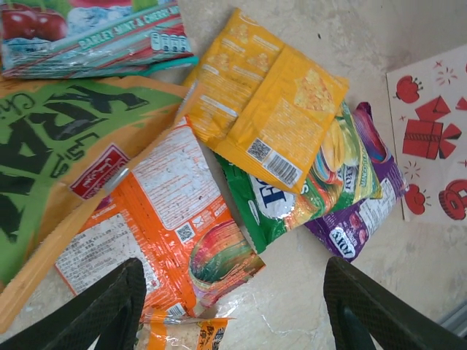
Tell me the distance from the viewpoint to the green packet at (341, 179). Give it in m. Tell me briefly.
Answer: Seen from the camera, the green packet at (341, 179) lies at a depth of 0.273 m.
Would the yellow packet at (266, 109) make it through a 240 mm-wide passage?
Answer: yes
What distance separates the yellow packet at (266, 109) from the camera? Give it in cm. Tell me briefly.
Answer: The estimated depth of the yellow packet at (266, 109) from the camera is 23.4 cm.
